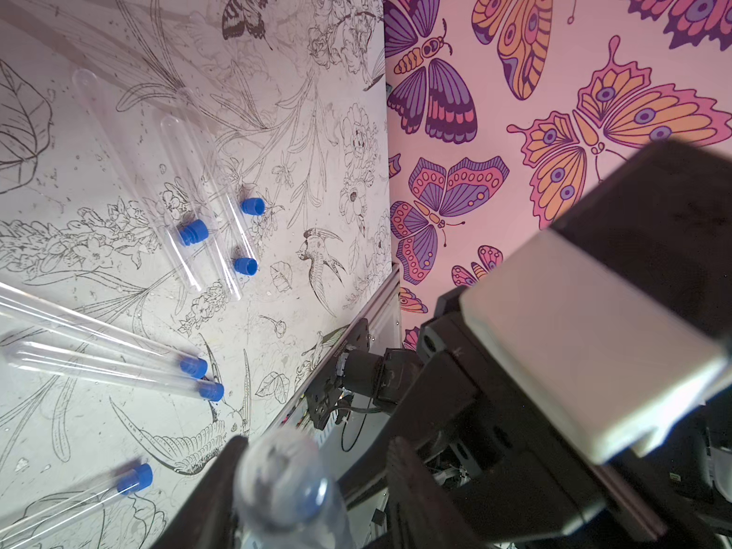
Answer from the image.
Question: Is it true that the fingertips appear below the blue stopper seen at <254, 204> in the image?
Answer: Yes.

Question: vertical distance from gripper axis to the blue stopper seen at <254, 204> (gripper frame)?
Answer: Up by 0.011 metres.

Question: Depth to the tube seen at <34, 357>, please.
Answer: ~0.179 metres.

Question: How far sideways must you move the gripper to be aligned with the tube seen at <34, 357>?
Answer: Left by 0.163 metres.

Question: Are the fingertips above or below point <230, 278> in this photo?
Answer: Below.

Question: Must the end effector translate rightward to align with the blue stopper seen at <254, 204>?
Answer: No.

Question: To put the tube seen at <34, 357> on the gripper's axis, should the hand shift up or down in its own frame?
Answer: Down.

